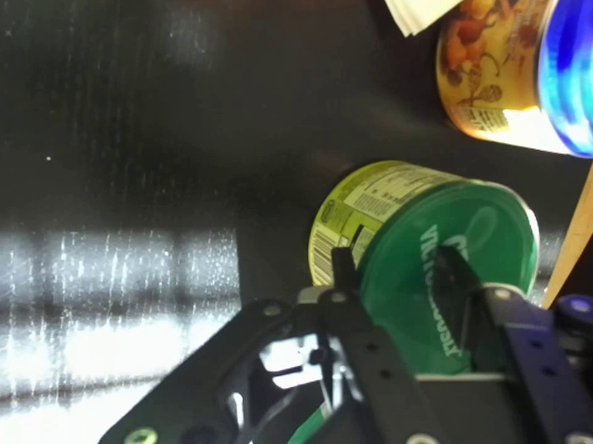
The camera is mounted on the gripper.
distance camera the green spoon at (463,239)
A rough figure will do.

I can't see the green spoon here.

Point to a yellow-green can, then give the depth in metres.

(373,197), 0.18 metres

